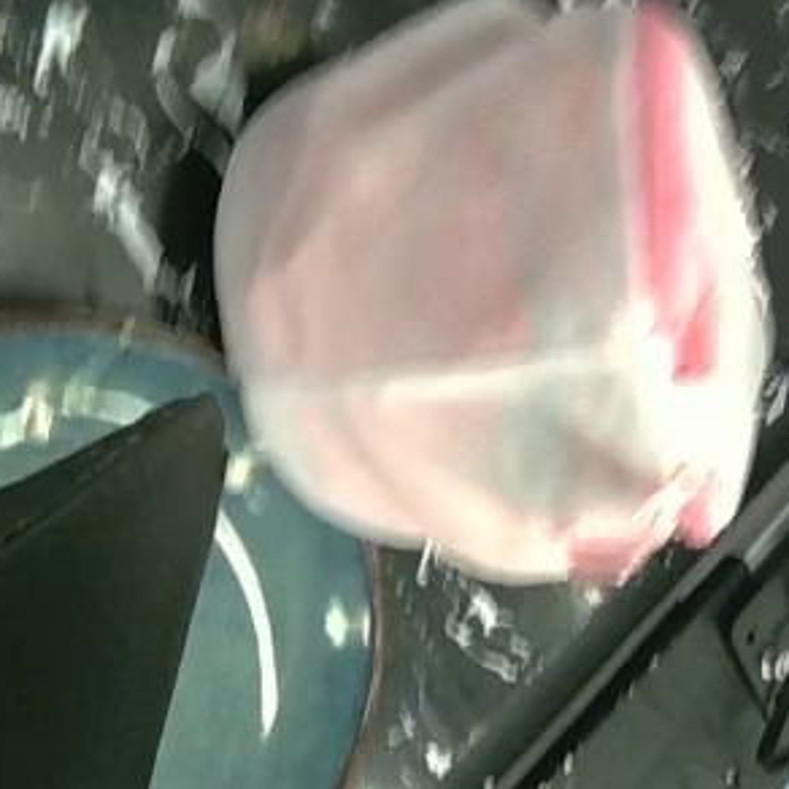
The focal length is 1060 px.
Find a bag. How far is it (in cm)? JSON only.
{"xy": [493, 320], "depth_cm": 25.7}
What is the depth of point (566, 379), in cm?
25.5
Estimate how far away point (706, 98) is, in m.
0.270
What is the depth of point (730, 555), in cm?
49.0
